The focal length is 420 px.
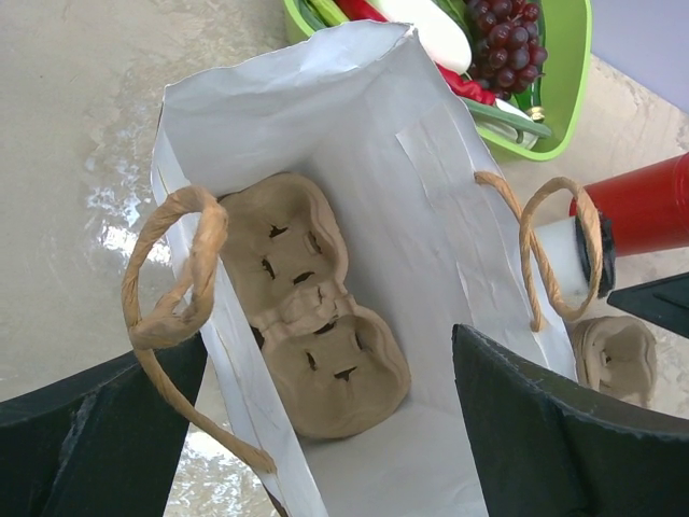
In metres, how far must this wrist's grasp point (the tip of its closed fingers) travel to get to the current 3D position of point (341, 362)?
0.216

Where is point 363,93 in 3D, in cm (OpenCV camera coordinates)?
(0.6, -8.9, 22.0)

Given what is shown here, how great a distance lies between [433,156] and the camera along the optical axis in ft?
0.694

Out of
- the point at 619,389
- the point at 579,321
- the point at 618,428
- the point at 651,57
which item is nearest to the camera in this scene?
the point at 618,428

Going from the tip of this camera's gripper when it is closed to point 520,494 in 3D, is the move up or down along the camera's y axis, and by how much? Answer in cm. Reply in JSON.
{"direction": "down", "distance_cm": 2.6}

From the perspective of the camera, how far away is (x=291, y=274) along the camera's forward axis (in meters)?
0.347

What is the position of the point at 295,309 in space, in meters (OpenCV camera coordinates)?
(-0.041, 0.035, 0.306)

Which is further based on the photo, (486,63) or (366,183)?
(486,63)

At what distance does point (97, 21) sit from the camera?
381 mm

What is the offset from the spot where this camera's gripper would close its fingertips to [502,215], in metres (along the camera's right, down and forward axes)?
(0.077, -0.045, 0.044)

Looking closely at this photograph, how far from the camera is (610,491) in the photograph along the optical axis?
61 mm

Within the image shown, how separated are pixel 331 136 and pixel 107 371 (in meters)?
0.207

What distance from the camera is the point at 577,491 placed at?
0.068m

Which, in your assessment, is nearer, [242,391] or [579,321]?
[242,391]

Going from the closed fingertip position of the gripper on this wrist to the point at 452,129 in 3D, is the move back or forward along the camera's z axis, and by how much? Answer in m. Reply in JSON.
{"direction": "forward", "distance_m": 0.046}

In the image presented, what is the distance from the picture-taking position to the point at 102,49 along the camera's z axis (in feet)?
1.246

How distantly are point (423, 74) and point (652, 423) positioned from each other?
0.166 metres

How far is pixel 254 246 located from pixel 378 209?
0.424ft

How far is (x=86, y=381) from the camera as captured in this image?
89 millimetres

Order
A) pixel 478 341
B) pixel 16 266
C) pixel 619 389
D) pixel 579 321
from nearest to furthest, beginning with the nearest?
1. pixel 478 341
2. pixel 16 266
3. pixel 619 389
4. pixel 579 321

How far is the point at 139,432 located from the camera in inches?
3.91

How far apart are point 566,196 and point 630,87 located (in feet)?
0.801

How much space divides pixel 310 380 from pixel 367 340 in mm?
59

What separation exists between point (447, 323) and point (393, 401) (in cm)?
9.8

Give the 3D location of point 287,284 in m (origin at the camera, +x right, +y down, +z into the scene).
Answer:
(-0.052, 0.019, 0.342)

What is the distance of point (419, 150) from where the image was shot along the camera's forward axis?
0.217 metres

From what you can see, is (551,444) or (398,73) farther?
(398,73)
